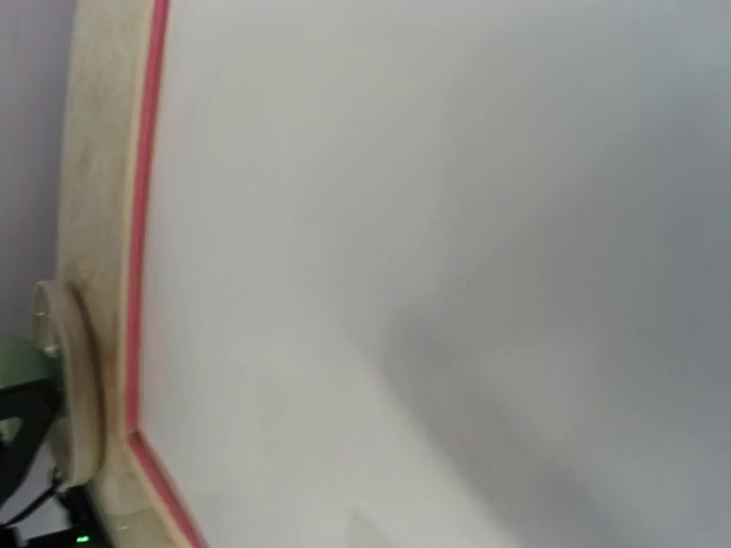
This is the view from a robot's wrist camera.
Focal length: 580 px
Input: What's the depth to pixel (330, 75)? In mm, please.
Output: About 181 millimetres
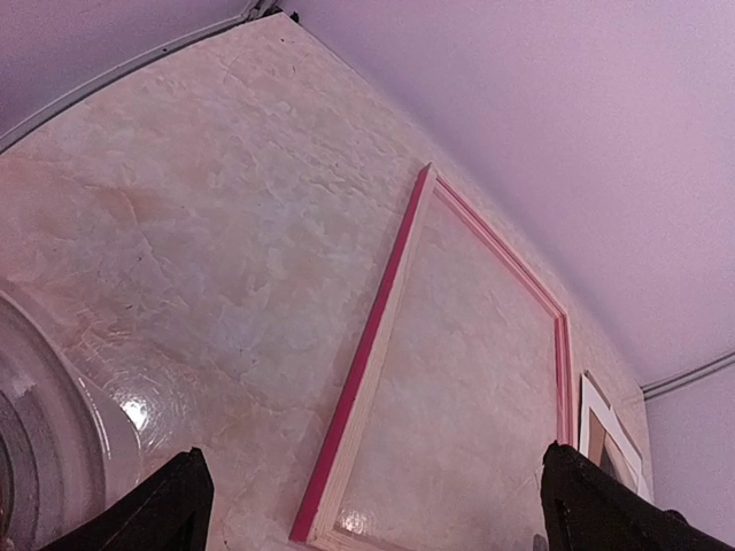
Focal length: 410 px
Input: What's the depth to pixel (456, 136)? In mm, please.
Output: About 578 millimetres
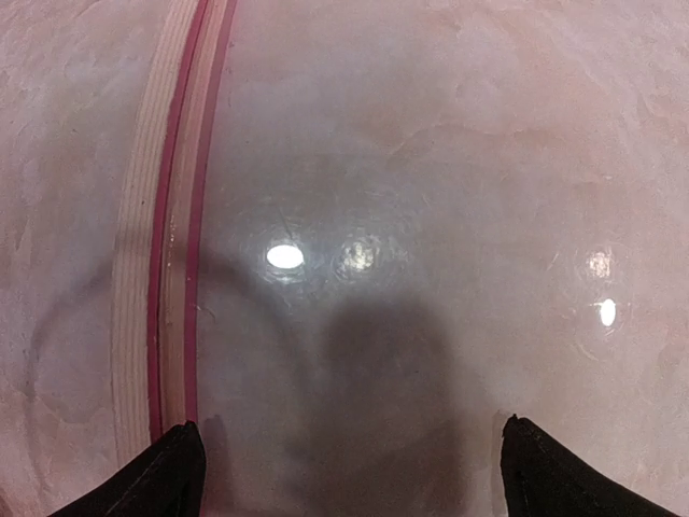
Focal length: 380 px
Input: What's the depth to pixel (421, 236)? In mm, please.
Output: About 114 millimetres
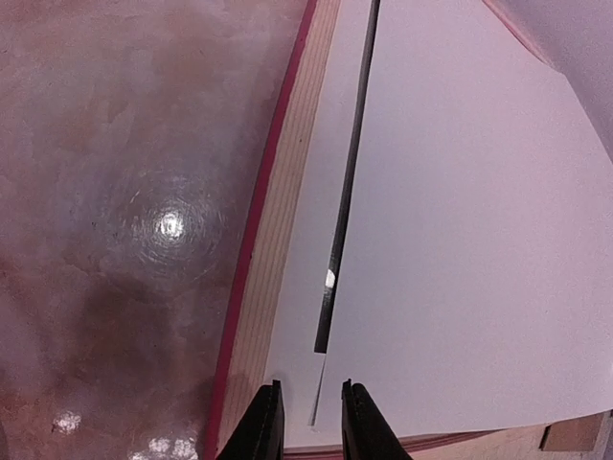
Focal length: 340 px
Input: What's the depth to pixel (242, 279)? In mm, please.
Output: About 130 millimetres
